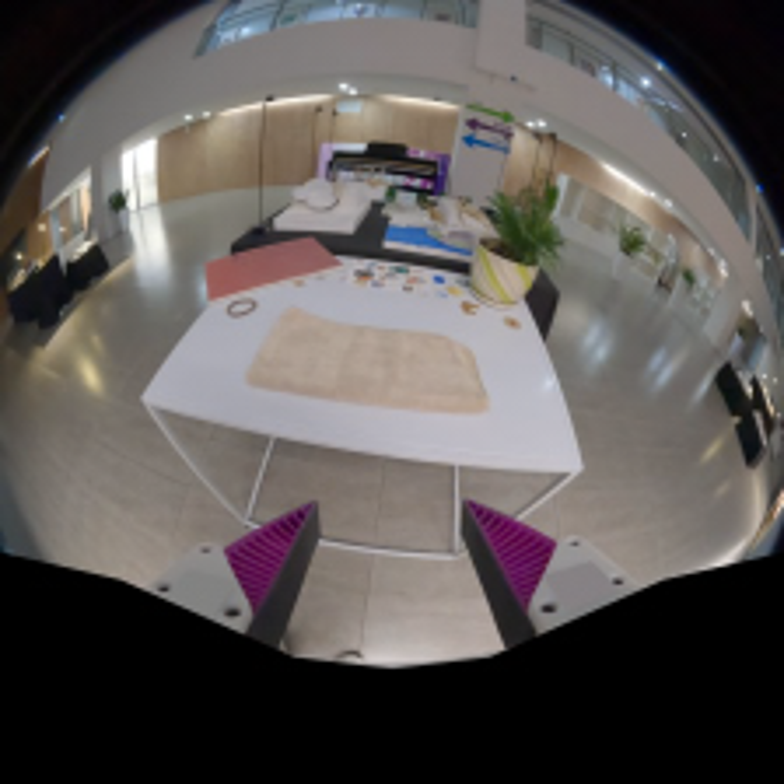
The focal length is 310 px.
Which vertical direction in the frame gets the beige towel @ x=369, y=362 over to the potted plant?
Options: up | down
up
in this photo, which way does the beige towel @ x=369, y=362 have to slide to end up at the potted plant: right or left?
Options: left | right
right
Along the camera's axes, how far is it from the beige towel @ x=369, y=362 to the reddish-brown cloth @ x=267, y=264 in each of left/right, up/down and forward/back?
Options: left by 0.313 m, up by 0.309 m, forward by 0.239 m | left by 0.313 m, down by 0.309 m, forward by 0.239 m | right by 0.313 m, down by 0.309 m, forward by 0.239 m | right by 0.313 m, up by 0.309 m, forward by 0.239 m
left by 0.313 m, up by 0.309 m, forward by 0.239 m
